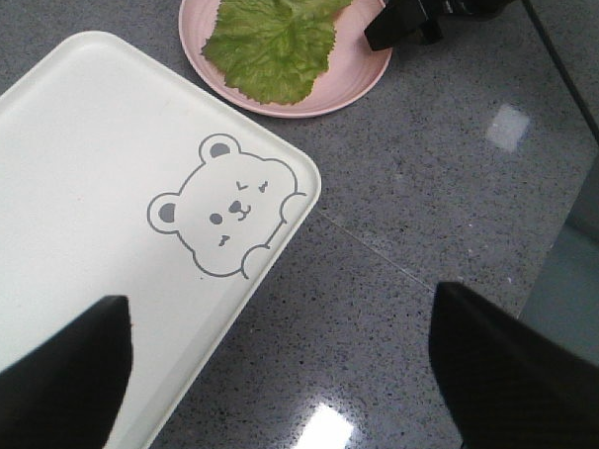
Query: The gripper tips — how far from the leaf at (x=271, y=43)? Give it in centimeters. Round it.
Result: 37
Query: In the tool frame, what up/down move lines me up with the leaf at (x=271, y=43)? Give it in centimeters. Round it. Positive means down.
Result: -4
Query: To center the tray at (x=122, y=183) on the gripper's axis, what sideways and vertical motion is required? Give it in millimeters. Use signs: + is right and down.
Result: (-122, 64)
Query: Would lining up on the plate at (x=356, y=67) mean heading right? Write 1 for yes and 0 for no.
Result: 1
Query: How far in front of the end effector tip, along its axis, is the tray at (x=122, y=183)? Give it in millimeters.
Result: 277
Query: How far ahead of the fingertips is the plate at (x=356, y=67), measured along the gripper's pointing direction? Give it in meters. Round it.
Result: 0.37
